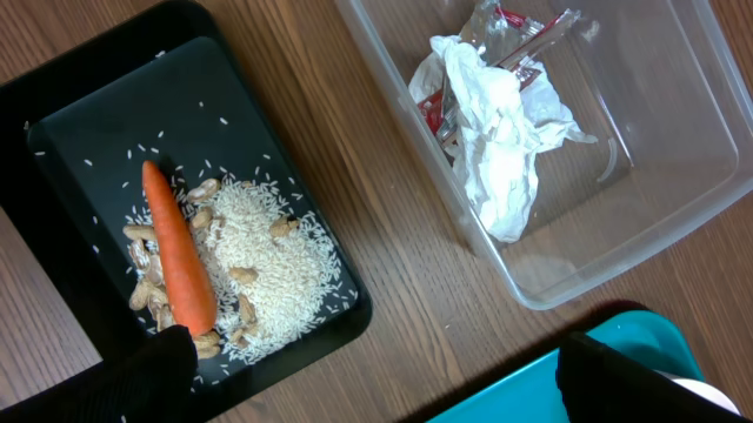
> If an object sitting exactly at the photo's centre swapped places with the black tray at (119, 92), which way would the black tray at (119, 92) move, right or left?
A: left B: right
B
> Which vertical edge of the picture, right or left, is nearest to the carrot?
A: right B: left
B
